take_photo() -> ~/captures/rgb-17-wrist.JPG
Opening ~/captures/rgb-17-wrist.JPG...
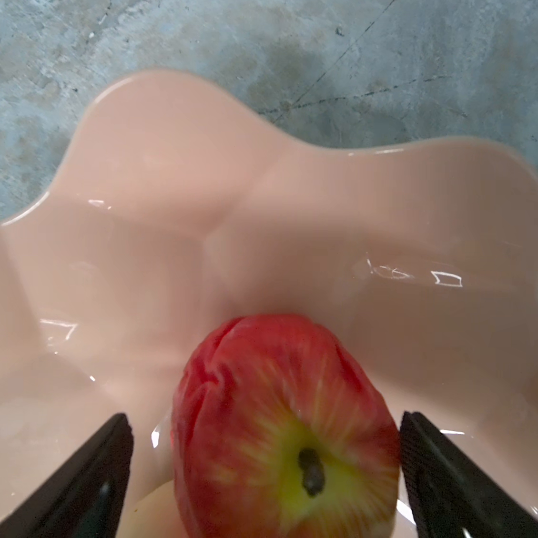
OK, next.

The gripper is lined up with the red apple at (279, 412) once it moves 0 centimeters to the right and 2 centimeters up.
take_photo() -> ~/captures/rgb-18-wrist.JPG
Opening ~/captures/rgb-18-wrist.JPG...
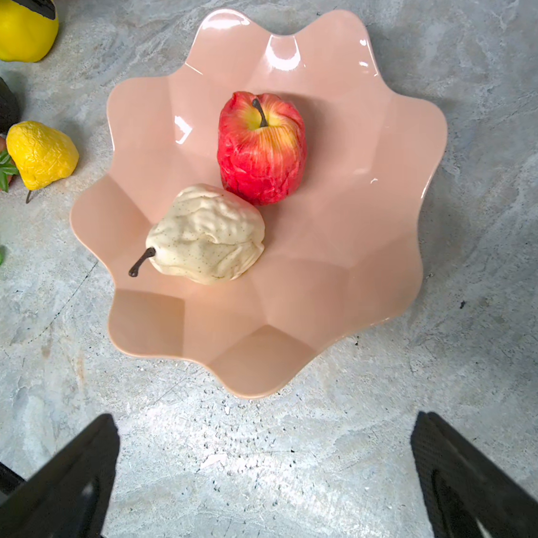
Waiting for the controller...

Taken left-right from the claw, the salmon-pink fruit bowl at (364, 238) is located 7 centimeters to the right.
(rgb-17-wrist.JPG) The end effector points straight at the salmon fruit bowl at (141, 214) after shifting 4 centimeters to the left and 5 centimeters up.
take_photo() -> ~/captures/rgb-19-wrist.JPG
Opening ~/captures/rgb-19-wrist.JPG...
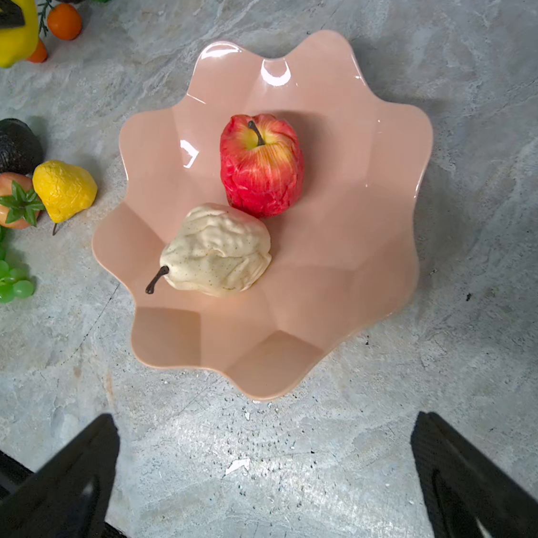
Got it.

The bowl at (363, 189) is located 19 centimeters from the end effector's fingertips.
